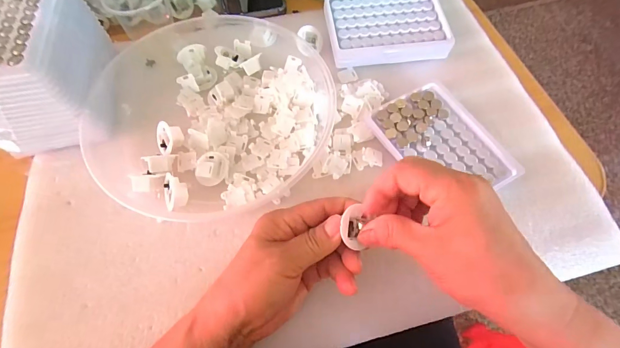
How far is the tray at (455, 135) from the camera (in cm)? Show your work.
Endpoints: (403, 94), (498, 189)
True size: about 13.2 cm
Size in the image = sqrt((498 - 403)^2 + (189 - 94)^2) = 134 px
Focal length: about 330 px
Depth = focal length * true size / size in the image = 330 * 13.2 / 134 = 32.5 cm
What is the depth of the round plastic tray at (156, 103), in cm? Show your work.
Endpoints: (79, 119), (335, 119)
True size: about 26.6 cm
Size in the image = 335 - 79 = 256 px
Depth = focal length * true size / size in the image = 330 * 26.6 / 256 = 34.3 cm
